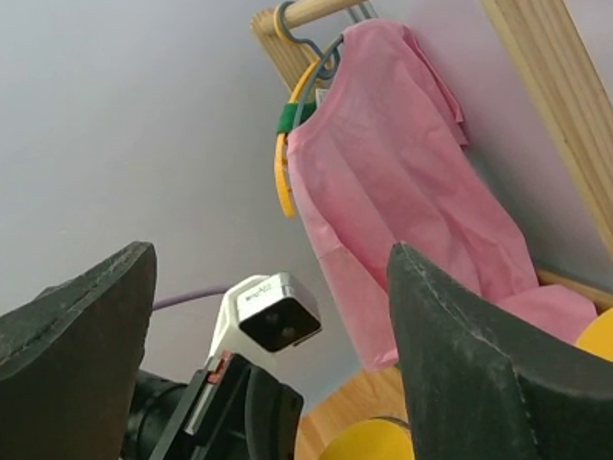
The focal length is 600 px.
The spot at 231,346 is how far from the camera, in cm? About 36.9 cm.
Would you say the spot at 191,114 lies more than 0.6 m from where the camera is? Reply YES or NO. YES.
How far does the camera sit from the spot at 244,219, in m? About 0.995 m.
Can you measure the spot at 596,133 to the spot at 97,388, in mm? About 407 mm.
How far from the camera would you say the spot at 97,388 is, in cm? About 10.9 cm.
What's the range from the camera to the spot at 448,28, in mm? About 815 mm.
